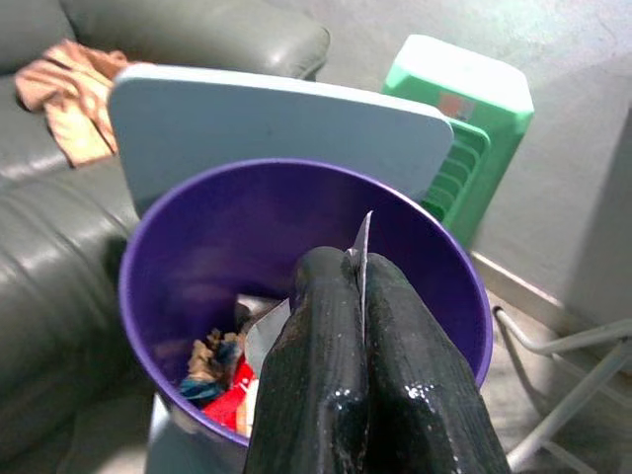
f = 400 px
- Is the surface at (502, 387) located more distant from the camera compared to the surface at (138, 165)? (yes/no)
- Yes
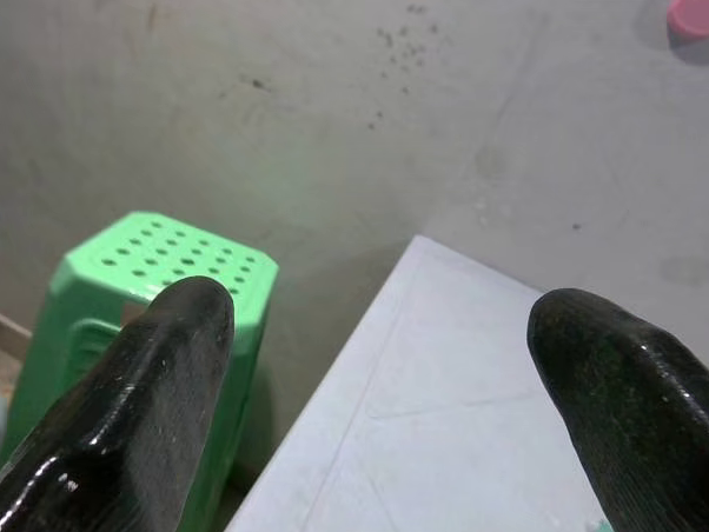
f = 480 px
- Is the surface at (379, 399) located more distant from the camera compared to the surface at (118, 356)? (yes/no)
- Yes
